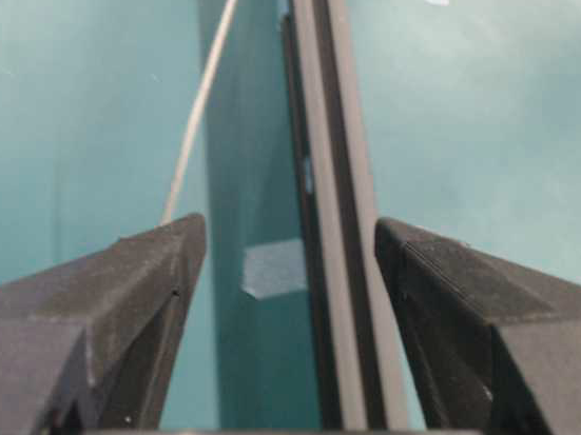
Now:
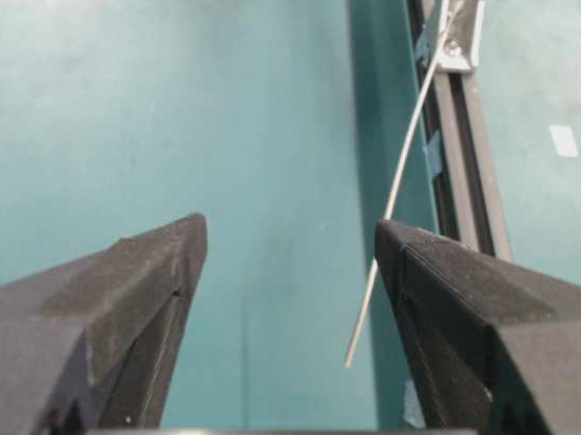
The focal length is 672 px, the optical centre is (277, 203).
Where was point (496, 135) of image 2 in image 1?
out of view
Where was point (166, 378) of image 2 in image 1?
on the gripper
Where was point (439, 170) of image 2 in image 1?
[286, 11]
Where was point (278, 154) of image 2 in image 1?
out of view
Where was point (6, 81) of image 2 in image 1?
out of view
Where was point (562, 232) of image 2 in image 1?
[425, 88]
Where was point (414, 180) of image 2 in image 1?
[263, 26]
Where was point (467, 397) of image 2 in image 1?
on the gripper
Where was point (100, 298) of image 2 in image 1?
on the gripper
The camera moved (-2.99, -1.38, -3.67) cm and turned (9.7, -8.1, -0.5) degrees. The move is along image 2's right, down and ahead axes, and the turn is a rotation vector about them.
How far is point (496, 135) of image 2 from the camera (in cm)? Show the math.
Same point in image 1: out of view, so can't triangulate
Estimated depth ≈ 33.0 cm
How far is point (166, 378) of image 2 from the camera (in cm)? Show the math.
Same point in image 1: it moves with the camera, so can't triangulate
Estimated depth ≈ 13.4 cm
